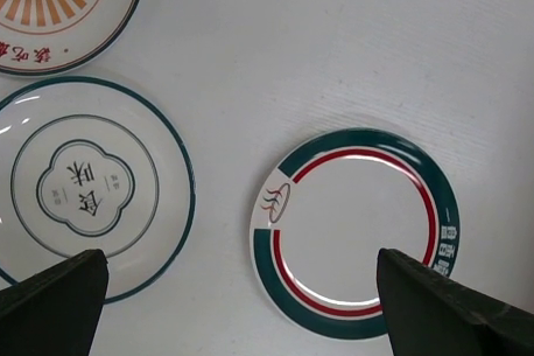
Would the part of the teal-and-red ringed plate seen at (352, 232) survive a crop that discards the left half of the image? Answer: Yes
Would you need to add to the thin-rimmed plate seen at (78, 186)'s x-coordinate to reach the centre's x? Answer: Yes
